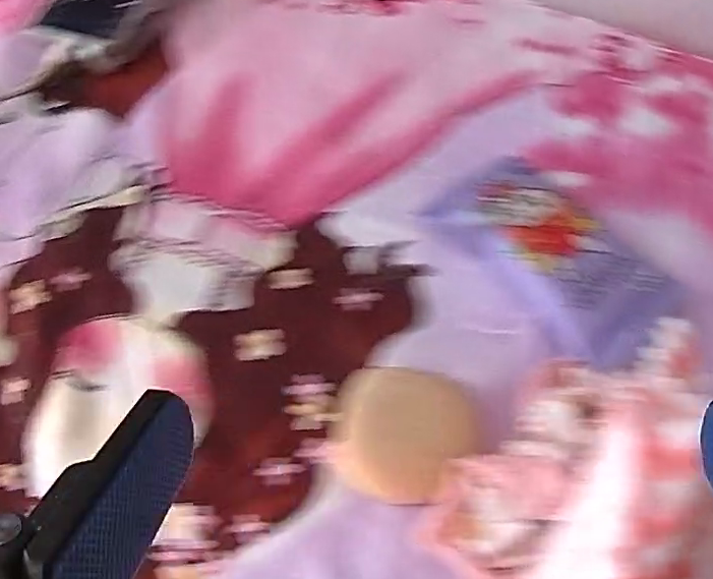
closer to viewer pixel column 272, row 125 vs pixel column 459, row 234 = Pixel column 459, row 234.
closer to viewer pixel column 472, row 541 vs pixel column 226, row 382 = Pixel column 472, row 541.
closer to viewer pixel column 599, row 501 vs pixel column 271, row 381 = Pixel column 599, row 501.
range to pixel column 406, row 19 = 13.1in.
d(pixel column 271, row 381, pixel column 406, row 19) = 8.6in.
